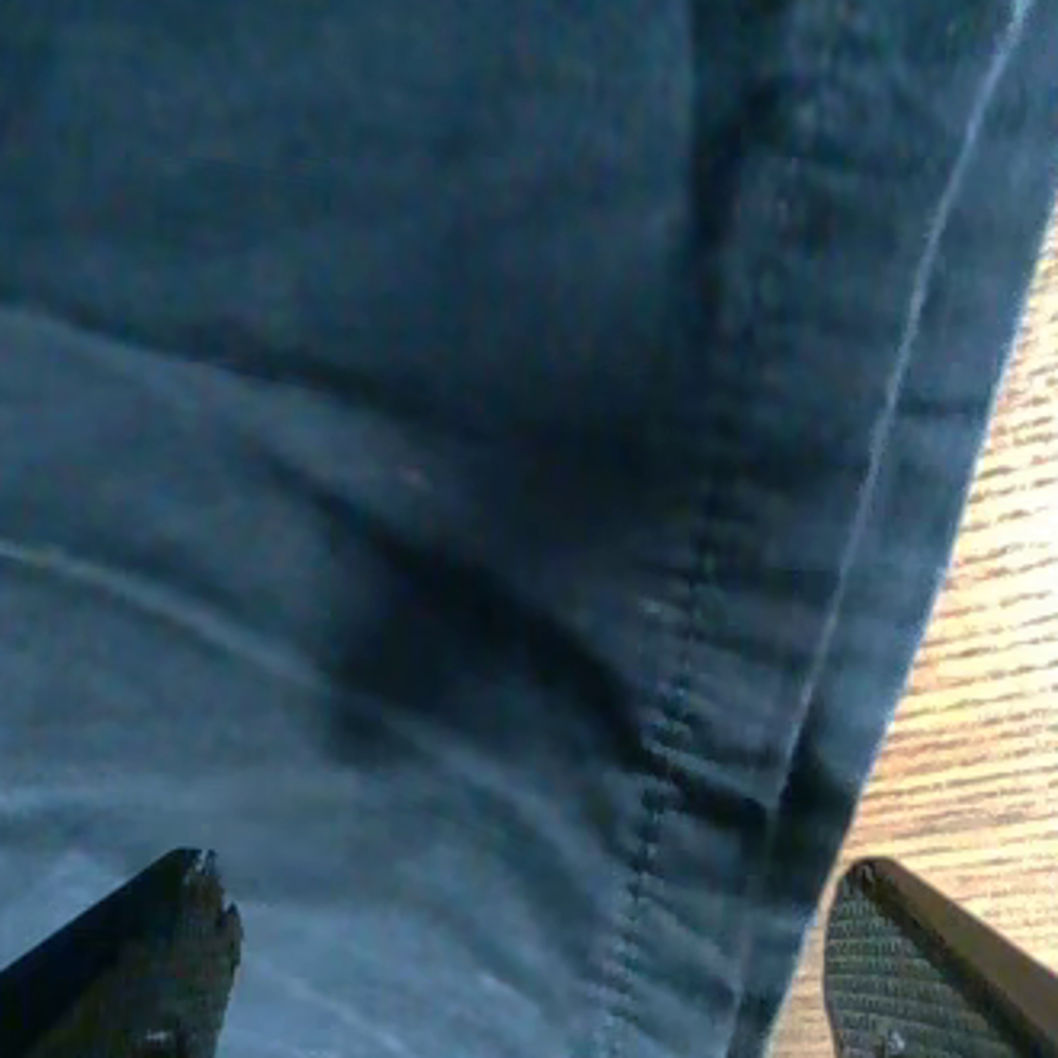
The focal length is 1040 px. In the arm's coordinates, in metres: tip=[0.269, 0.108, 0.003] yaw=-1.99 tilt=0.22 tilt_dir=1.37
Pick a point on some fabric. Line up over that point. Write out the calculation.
Fabric: at (254, 373)
Going straight down, the gripper lands at: (539, 856)
Error right in the image ≈ -0.026 m
Error up in the image ≈ 0.046 m
Image right, in the arm's axes = (cos(yaw), sin(yaw)) = (cos(-1.99), sin(-1.99)) = (-0.407, -0.913)
Image up, in the arm's axes = (-sin(yaw), cos(yaw)) = (0.913, -0.407)
Move = error right × image right + error up × image up = -0.026 × (-0.407, -0.913) + 0.046 × (0.913, -0.407) = (0.053, 0.005) m
Goal = tip + move = (0.269, 0.108) + (0.053, 0.005) = (0.322, 0.113) m
Distance to move = √(0.053² + 0.005²) = 0.053 m
Lined up before moving (within 0.02 m)? 0.053 ≥ 0.02, so no
